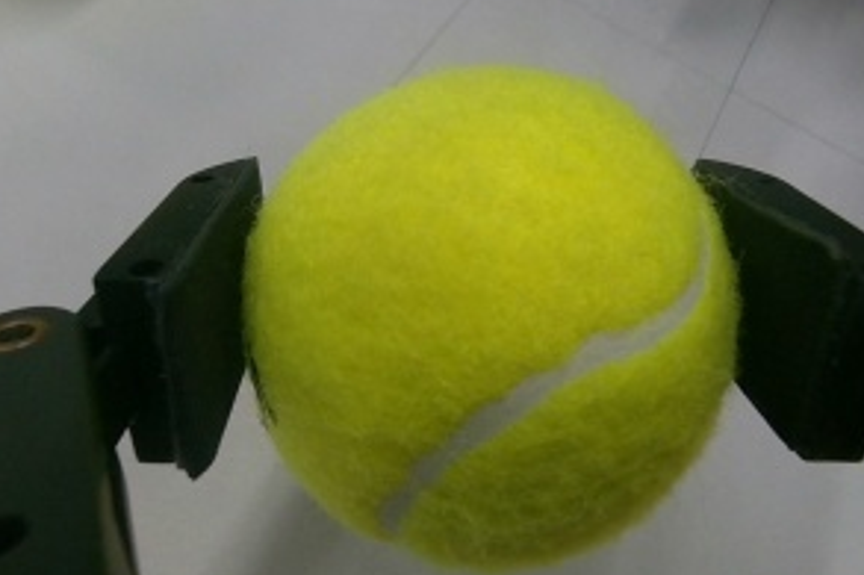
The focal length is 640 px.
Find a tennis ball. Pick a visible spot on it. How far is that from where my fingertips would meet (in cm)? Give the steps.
Where the fingertips would meet: pixel (460, 231), depth ≈ 10.8 cm
Tennis ball: pixel (490, 296), depth ≈ 5.6 cm
Ahead = object depth − fingertip depth = 5.6 − 10.8 = -5.2 cm
Right of the fingertips ≈ 0.0 cm
Down from the fingertips ≈ 0.8 cm
Straight-line distance = √(ahead² + right² + down²) = √((-5.2)² + 0.0² + 0.8²) = 5.3 cm
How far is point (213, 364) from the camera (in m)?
0.08
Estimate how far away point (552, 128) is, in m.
0.06
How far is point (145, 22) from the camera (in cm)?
19.3
